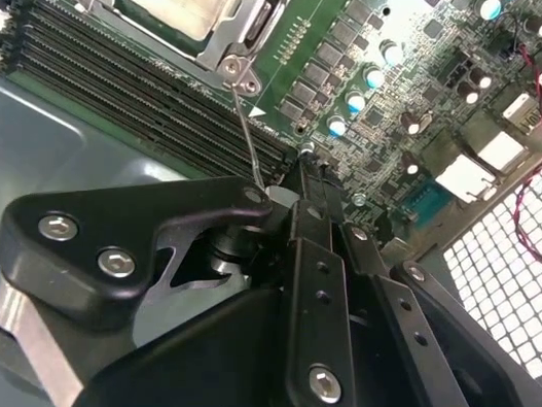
estimated depth of the point at (x=308, y=189) = 14 cm.
3D distance between the point at (x=313, y=307) and the point at (x=540, y=142) = 15 cm.
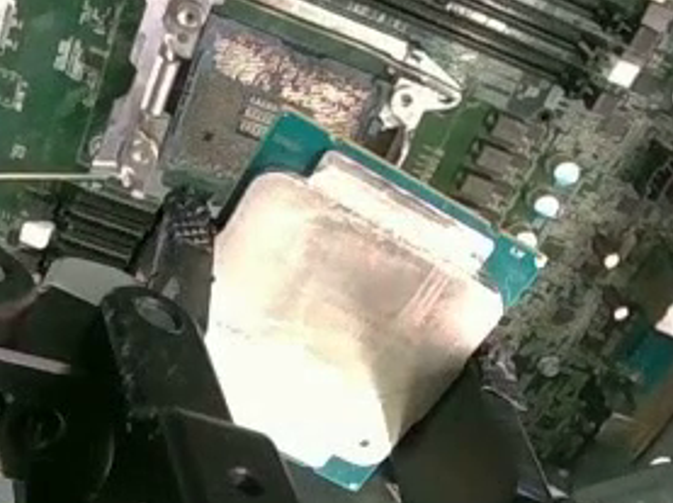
estimated depth of the point at (x=331, y=377) = 15 cm.
3D distance between the point at (x=574, y=3) and the point at (x=572, y=256) = 9 cm.
